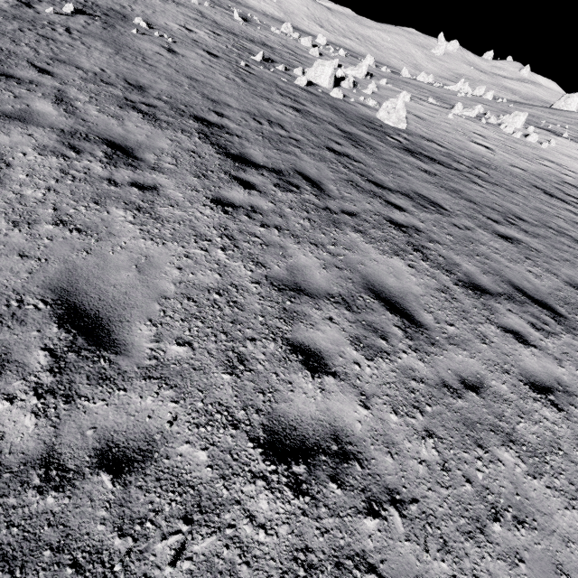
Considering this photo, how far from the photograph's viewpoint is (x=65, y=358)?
258cm

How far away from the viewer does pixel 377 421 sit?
10.1 ft

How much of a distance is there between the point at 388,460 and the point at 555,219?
1373cm

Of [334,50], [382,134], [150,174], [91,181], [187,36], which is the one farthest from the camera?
[334,50]

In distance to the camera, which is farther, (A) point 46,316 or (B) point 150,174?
(B) point 150,174

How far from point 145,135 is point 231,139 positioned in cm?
211

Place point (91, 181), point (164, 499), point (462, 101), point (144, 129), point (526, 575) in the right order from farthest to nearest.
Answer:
point (462, 101)
point (144, 129)
point (91, 181)
point (526, 575)
point (164, 499)

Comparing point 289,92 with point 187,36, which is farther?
point 187,36

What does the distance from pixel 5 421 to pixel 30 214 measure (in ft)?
8.79

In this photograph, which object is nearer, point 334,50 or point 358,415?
point 358,415

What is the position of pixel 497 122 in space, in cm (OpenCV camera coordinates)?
(1817, -1454, 2522)

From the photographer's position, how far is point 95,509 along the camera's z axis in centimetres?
197

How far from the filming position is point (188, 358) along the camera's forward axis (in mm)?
2938

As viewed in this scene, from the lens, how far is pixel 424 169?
11.2 meters

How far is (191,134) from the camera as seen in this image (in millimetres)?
6918

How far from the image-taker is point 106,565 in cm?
181

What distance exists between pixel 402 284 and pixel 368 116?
1407cm

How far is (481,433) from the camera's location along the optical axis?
3393mm

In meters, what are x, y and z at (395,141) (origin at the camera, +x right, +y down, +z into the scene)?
(4.83, -6.72, 13.16)

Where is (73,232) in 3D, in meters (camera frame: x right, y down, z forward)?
(-2.71, -0.71, 3.64)

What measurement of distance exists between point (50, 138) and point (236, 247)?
12.6ft

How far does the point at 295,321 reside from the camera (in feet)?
12.3

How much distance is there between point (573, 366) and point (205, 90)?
478 inches
